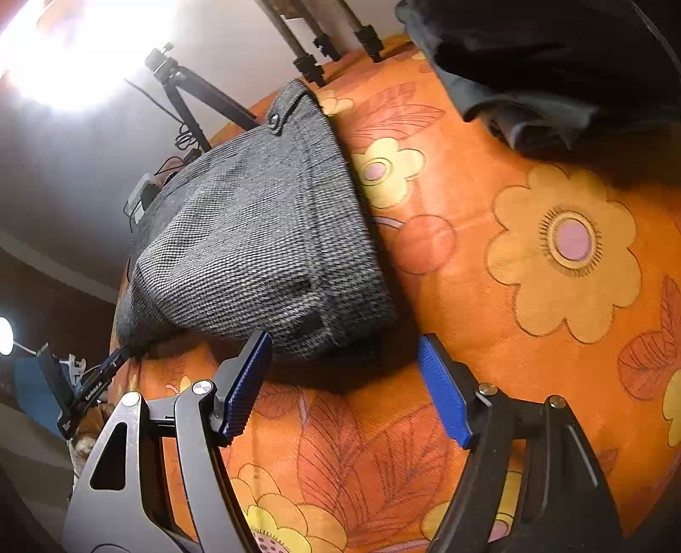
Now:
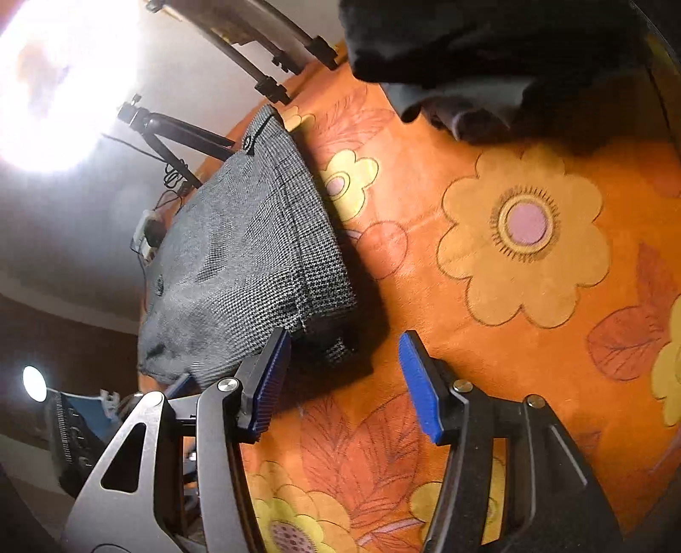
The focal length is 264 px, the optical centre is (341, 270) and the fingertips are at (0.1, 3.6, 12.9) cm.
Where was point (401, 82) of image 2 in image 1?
[472, 79]
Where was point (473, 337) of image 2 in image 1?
[516, 345]
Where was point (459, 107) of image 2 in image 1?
[522, 117]
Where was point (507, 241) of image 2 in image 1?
[554, 254]
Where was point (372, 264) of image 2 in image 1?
[413, 257]
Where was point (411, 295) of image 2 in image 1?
[455, 296]
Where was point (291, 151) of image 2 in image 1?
[325, 134]
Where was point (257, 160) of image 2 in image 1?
[285, 140]
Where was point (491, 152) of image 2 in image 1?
[542, 167]
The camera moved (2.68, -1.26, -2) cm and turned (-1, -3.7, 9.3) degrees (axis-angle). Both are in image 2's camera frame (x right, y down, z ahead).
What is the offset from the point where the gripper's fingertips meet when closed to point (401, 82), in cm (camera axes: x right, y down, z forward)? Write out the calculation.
Same point in image 1: (472, 79)
Lens distortion: too large to triangulate
Estimated depth: about 11.3 cm
Right of the camera: about 3.3 cm
Down from the camera: about -10.2 cm
From the fingertips = (right, down, depth) - fingertips = (3.3, -10.2, 11.3) - (0.1, 3.6, 12.9) = (3.2, -13.8, -1.6) cm
Between the fingers? no
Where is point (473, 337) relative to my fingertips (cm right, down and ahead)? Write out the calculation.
Same point in image 1: (516, 345)
Lens distortion: too large to triangulate
Estimated depth: about 10.9 cm
Right of the camera: about 6.2 cm
Down from the camera: about 3.2 cm
From the fingertips = (right, down, depth) - fingertips = (6.2, 3.2, 10.9) - (0.1, 3.6, 12.9) = (6.1, -0.4, -2.0) cm
Between the fingers? no
